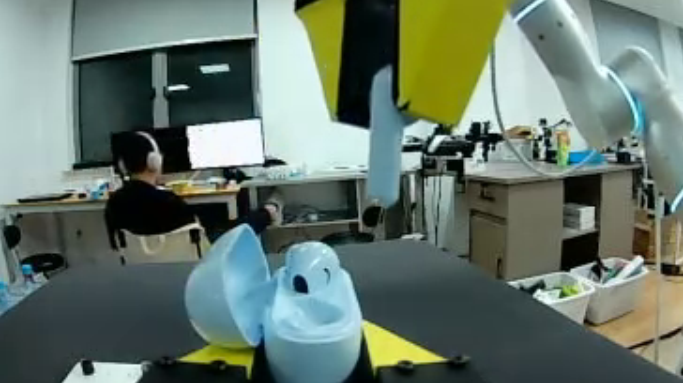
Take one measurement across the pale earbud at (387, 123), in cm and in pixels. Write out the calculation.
Real size ≈ 3.1 cm
Opposite edges: (386, 207), (389, 66)
Apparent size = sqrt((389 - 386)^2 + (207 - 66)^2) = 141 px
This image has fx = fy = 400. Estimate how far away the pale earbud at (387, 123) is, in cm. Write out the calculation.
Distance = focal length * real size / apparent size = 400 * 3.1 / 141 = 8.8 cm
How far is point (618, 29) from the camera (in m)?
3.145
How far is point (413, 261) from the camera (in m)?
0.588
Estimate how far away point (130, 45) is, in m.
2.858
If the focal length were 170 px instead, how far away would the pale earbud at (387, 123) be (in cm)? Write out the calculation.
Distance = focal length * real size / apparent size = 170 * 3.1 / 141 = 3.7 cm
